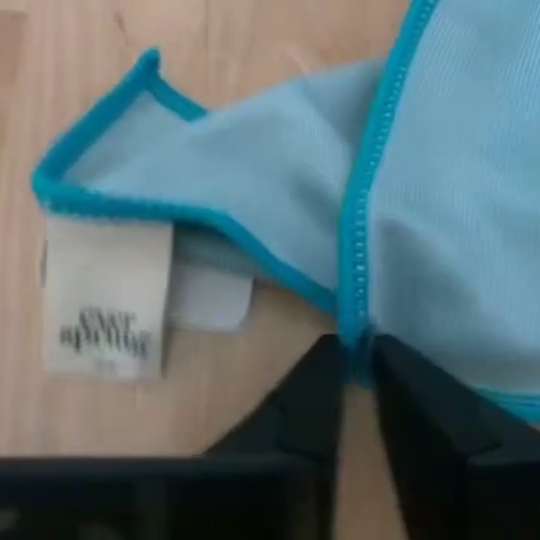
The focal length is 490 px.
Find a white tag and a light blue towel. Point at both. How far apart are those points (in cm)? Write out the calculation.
White tag: pixel (108, 255), depth ≈ 10.5 cm
Light blue towel: pixel (509, 189), depth ≈ 12.0 cm
Gap in the image plane ≈ 9.4 cm
Depth gap = 12.0 - 10.5 = 1.5 cm
Total distance = √(gap in the image plane² + depth gap²) = √(9.4² + 1.5²) = 9.5 cm
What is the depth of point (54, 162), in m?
0.111
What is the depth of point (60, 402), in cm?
10.1
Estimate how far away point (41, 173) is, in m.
0.107
